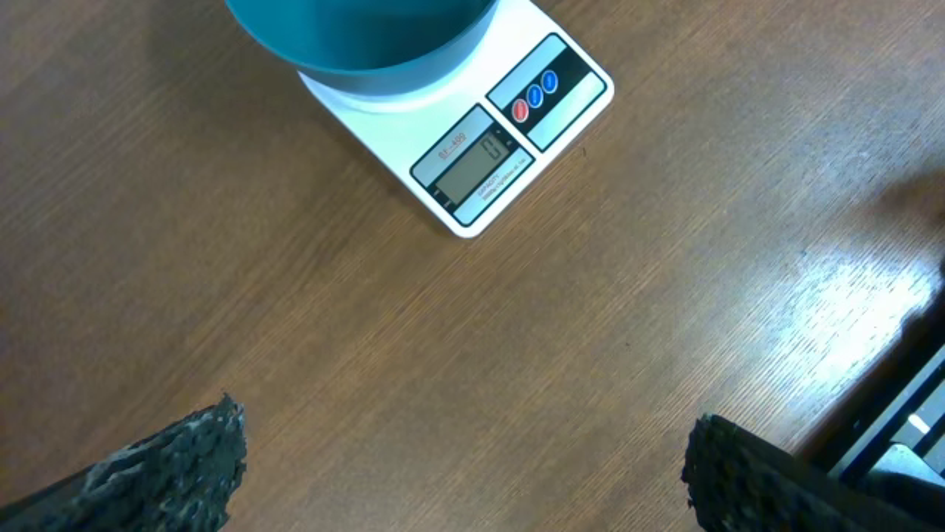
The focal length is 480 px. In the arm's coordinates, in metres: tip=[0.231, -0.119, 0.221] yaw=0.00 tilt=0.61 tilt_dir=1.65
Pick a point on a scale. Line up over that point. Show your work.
Scale: pixel (467, 135)
Spot straight below the gripper: (491, 368)
Error right in the image ≈ -0.016 m
Error up in the image ≈ 0.157 m
Image right, in the arm's axes = (cos(yaw), sin(yaw)) = (cos(0.00), sin(0.00)) = (1.000, 0.000)
Image up, in the arm's axes = (-sin(yaw), cos(yaw)) = (0.000, 1.000)
Move = error right × image right + error up × image up = -0.016 × (1.000, 0.000) + 0.157 × (0.000, 1.000) = (-0.016, 0.157) m
New position = tip + move = (0.231, -0.119) + (-0.016, 0.157) = (0.215, 0.038) m
Length of the move = √((-0.016)² + 0.157²) = 0.158 m
Lined up already (within 0.02 m)? 0.158 ≥ 0.02, so no
